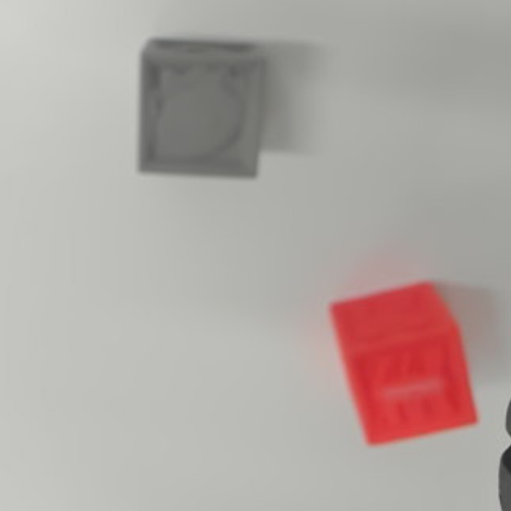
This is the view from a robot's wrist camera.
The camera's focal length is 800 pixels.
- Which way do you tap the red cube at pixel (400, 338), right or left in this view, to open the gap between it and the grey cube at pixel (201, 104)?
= right
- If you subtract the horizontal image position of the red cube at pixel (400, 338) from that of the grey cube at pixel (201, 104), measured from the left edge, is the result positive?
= no
